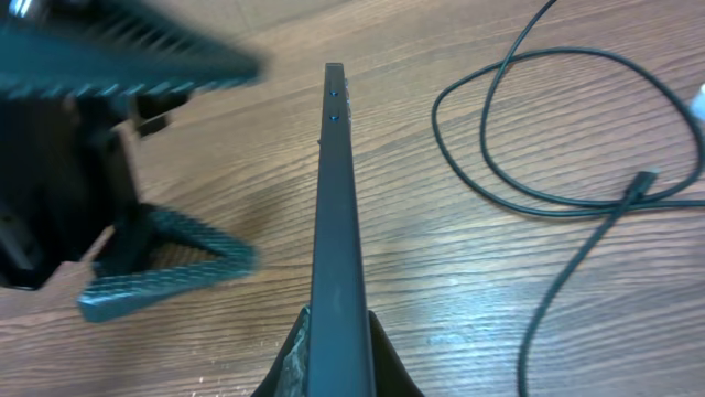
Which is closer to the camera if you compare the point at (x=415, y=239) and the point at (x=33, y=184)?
The point at (x=33, y=184)

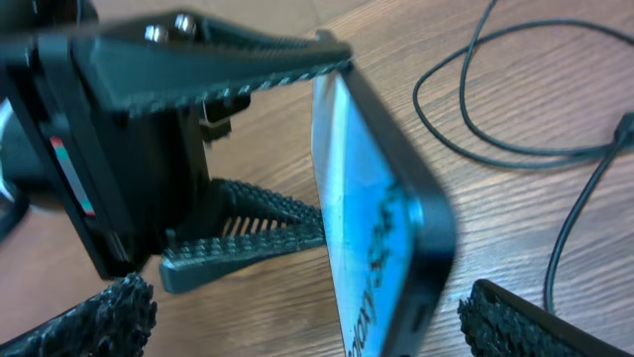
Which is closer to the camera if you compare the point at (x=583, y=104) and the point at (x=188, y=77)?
The point at (x=188, y=77)

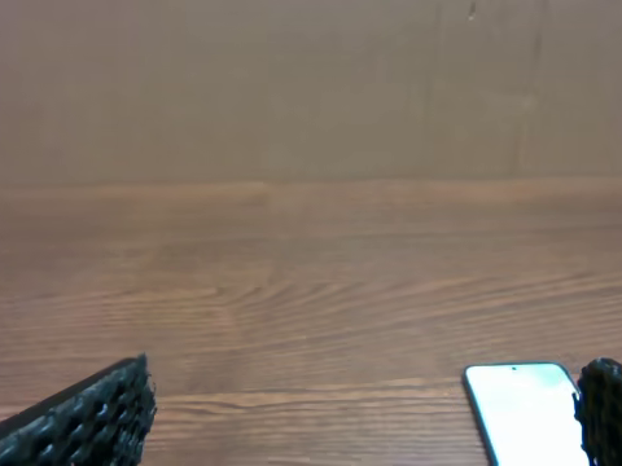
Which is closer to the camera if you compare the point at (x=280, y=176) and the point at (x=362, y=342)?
The point at (x=362, y=342)

